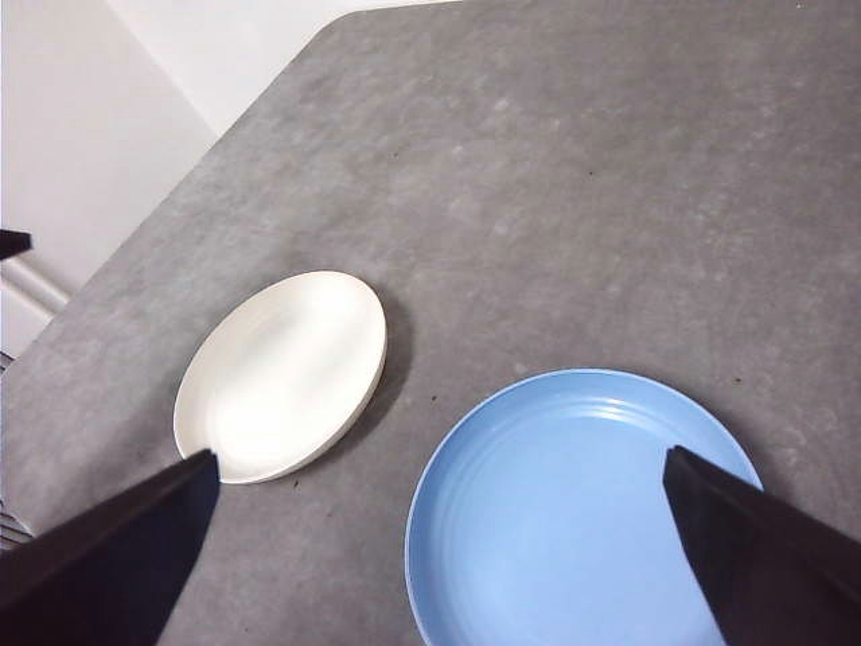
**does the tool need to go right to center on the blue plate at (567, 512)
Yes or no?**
Yes.

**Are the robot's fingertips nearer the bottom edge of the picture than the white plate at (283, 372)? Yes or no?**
Yes.

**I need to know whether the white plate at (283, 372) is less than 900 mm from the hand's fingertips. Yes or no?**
Yes.

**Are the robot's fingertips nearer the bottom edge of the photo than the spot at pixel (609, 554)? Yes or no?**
No.

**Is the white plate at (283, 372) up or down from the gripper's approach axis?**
Down.

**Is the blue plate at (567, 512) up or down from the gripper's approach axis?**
Down.

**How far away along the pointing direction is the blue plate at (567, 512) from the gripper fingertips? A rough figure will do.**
19 cm.

